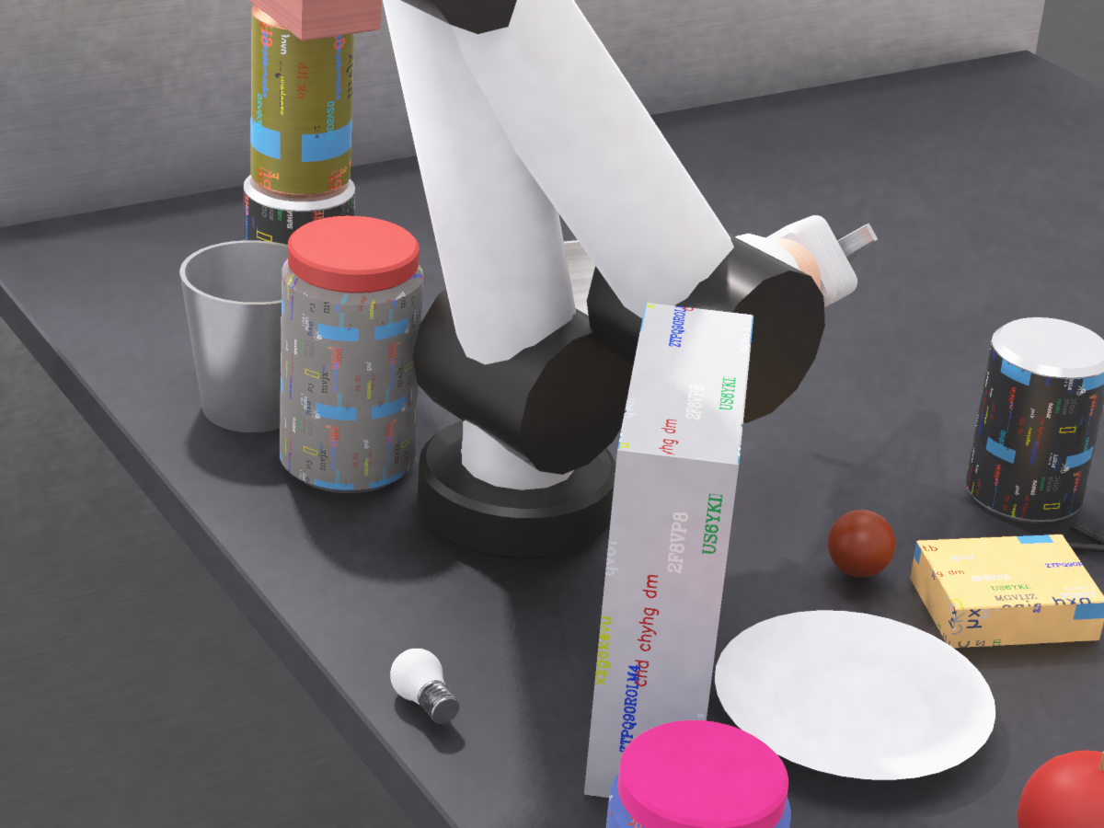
Compare the depth of the bulb at (424, 684) and the cup at (236, 331); which is closer to the camera? Answer: the bulb
Report the depth value at the can at (1037, 419). (in m) Answer: 1.40 m
What is the depth value of the point at (603, 510) in m? Answer: 1.37 m
Taking 2 m as the threshold, is the point at (734, 663) beyond it from the camera? Answer: no
Distance from the cup at (236, 331) to the plate at (855, 695) in m? Answer: 0.44 m
Quick one: depth of the plate at (855, 695) in m? Answer: 1.26 m
